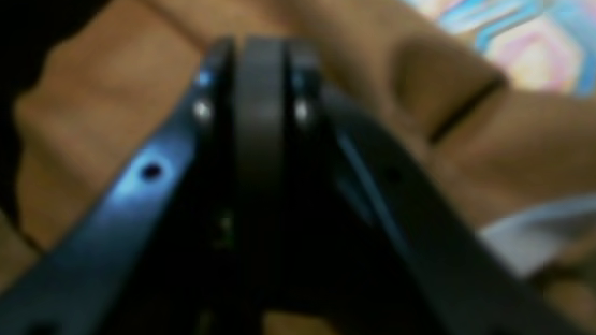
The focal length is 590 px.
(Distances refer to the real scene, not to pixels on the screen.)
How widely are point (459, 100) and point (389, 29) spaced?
0.084ft

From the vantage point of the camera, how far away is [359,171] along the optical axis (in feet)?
0.281

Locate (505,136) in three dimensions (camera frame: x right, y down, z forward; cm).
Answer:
(5.1, -0.8, 14.7)

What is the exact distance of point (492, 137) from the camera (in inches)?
5.81

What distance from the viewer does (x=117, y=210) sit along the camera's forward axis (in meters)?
0.075

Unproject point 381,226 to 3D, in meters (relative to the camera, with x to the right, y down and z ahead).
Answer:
(0.011, 0.007, 0.077)

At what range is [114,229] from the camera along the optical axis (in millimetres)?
72

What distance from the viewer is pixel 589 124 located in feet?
0.471

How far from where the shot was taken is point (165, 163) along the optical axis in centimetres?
8.4

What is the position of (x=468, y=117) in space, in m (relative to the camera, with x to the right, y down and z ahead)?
(0.043, -0.013, 0.152)

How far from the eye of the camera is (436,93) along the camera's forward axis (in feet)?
0.498

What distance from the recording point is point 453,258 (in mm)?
70

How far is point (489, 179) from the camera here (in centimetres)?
14.6
